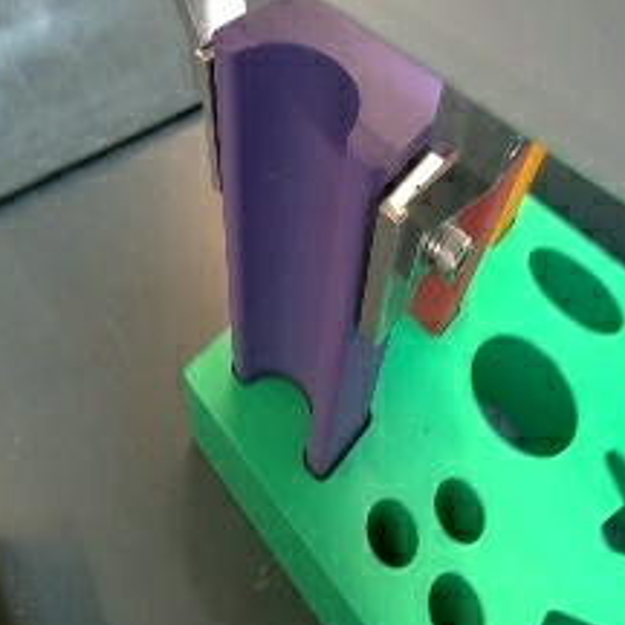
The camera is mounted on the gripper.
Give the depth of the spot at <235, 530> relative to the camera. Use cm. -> Around 22.8 cm.
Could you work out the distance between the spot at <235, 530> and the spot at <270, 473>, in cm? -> Best guess: 5.2 cm.
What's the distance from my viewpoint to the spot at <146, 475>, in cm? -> Approximately 23.5 cm.
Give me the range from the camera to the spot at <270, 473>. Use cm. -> The camera is 19.3 cm from the spot at <270, 473>.
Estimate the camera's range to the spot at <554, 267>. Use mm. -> Estimated at 288 mm.
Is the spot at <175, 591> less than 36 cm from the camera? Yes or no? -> yes
